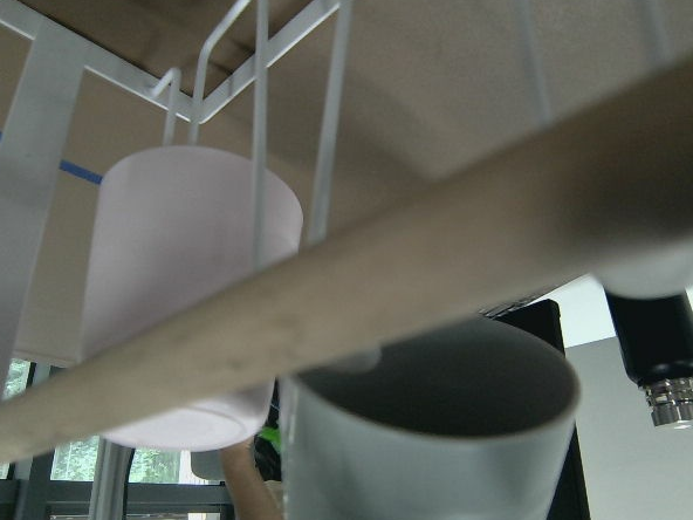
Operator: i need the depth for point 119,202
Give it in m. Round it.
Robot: Around 0.17 meters.
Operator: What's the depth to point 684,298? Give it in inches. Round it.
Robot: I'd estimate 20 inches.
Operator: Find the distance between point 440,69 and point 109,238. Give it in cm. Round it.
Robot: About 17 centimeters, straight-line.
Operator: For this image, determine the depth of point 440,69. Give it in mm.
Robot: It's roughly 256 millimeters from the lens.
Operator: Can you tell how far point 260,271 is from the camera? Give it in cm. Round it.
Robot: About 8 centimeters.
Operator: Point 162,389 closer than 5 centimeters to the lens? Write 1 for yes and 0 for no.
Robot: 0
